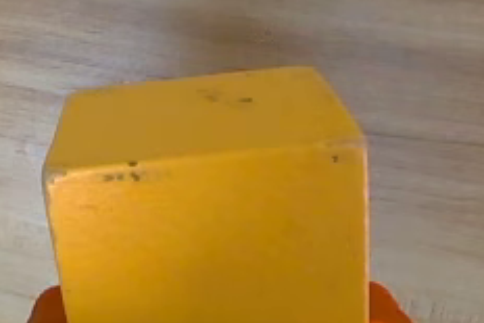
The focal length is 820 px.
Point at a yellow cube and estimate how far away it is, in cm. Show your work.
Pixel: (205, 196)
Endpoints: (56, 260), (365, 228)
Apparent size = √((365 − 56)² + (260 − 228)²) = 311 px
Real size ≈ 4.3 cm
Depth = focal length × real size / apparent size = 820 × 4.3 / 311 = 11.3 cm
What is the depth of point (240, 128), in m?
0.115
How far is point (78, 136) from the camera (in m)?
0.119
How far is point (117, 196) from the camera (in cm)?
11.0
